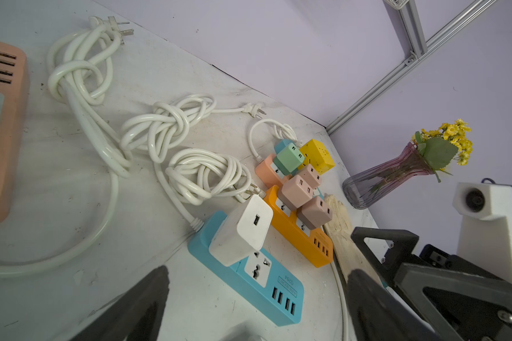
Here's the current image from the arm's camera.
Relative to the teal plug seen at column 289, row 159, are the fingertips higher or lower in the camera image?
In the camera image, the fingertips appear lower than the teal plug seen at column 289, row 159.
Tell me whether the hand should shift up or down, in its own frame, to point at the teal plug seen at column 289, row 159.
To aim directly at the teal plug seen at column 289, row 159, the end effector must shift, in its own frame, down.
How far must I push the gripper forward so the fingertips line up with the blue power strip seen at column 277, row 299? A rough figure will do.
Still 78 mm.
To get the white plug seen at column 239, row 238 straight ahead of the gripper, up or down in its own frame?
To aim directly at the white plug seen at column 239, row 238, the end effector must shift, in its own frame, down.
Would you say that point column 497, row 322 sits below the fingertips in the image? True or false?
True.
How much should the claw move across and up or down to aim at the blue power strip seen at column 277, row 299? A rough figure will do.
About 20 mm to the right and 144 mm down.
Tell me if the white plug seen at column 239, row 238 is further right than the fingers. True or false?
false
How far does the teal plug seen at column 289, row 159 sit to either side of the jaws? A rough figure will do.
About 54 mm to the right.
